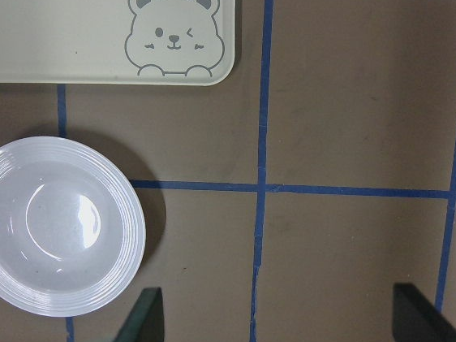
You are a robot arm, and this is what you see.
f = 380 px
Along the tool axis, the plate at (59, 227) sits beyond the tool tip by 31.2 cm.
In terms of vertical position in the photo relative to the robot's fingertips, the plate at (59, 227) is further up.
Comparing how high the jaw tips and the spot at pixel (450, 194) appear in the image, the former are lower.
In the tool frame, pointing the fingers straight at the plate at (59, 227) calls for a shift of 25.2 cm to the left and 6.0 cm down.
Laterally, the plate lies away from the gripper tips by 25.2 cm to the left.
